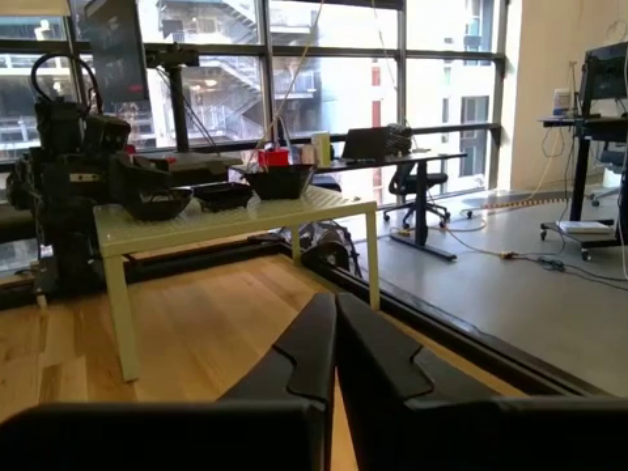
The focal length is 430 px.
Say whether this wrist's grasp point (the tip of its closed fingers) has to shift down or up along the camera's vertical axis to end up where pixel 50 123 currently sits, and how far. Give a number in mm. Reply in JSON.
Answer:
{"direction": "up", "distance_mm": 170}

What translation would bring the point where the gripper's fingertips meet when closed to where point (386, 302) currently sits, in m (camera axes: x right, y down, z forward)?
(0.089, 0.071, 0.459)

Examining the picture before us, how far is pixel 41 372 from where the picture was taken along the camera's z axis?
1.495ft

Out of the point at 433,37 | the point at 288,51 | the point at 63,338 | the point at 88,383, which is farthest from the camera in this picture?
the point at 433,37

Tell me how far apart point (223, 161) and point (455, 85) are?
151.22 inches

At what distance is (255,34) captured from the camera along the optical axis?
3506mm

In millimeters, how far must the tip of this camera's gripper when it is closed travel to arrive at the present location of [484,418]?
72

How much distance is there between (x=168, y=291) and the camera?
67.1cm

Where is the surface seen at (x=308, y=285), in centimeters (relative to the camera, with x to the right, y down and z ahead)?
(-1.0, 8.0, 67.3)

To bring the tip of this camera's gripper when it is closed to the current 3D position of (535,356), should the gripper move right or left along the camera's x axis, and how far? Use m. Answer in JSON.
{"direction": "right", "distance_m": 1.024}

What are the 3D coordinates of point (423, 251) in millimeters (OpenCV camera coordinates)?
(896, 135, 3522)

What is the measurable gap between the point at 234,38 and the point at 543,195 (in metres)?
3.719

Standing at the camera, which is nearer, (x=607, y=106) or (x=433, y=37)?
(x=607, y=106)

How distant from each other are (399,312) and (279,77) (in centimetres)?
347.8

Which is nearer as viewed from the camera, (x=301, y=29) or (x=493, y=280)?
(x=493, y=280)

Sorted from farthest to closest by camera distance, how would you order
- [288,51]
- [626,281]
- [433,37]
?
[433,37] > [288,51] > [626,281]

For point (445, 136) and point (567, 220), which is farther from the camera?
point (445, 136)

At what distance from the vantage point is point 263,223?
464 millimetres

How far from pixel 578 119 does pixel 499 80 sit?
171.0cm

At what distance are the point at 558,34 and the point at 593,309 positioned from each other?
133.62 inches

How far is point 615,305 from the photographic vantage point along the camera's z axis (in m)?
2.467

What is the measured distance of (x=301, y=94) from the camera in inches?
148.92

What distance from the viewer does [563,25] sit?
14.698 feet

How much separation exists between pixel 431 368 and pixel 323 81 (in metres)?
4.035

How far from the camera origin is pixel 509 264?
3.154m

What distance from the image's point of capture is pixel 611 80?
3021 mm

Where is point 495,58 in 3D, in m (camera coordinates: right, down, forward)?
(1.903, -1.867, 4.502)
